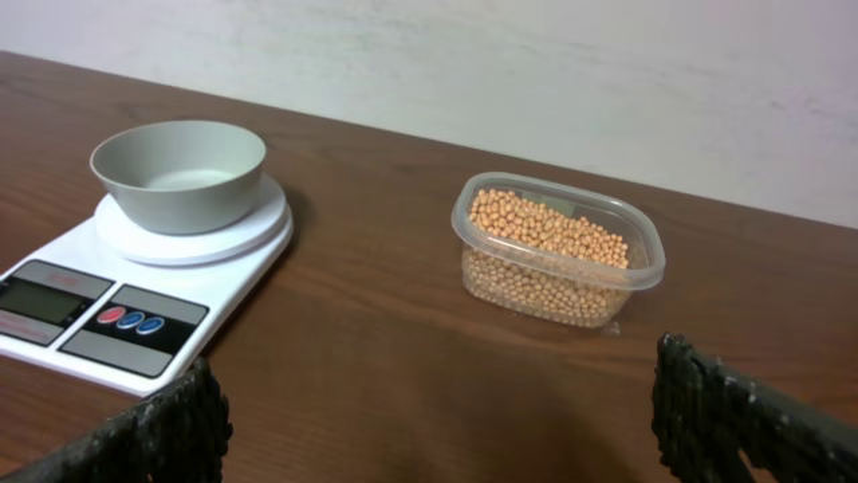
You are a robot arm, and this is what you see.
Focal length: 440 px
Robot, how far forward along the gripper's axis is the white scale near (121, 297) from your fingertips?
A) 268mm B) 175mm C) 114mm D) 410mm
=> B)
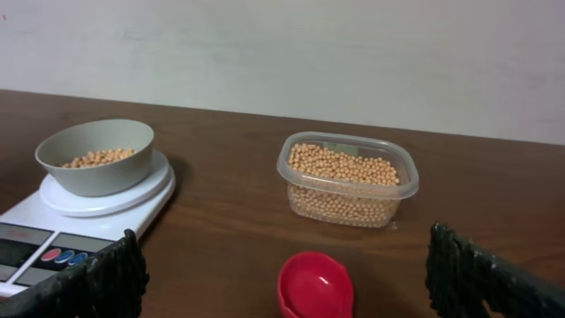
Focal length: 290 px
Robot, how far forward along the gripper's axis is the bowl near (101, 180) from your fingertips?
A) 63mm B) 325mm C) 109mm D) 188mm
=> D)
